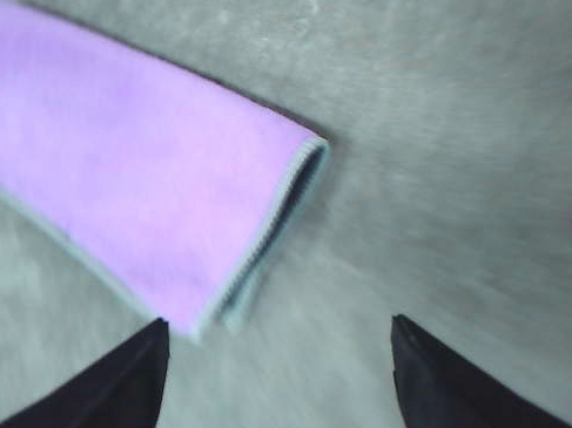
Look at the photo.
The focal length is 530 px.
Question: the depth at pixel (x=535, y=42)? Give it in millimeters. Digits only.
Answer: 227

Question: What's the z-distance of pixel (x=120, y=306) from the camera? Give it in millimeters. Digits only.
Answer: 283

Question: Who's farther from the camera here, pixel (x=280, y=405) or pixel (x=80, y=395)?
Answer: pixel (x=280, y=405)

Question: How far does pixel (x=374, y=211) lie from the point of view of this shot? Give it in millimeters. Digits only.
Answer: 240

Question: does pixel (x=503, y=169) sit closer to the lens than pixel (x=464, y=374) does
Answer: no

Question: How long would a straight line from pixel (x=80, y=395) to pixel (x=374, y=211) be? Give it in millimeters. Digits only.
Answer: 172

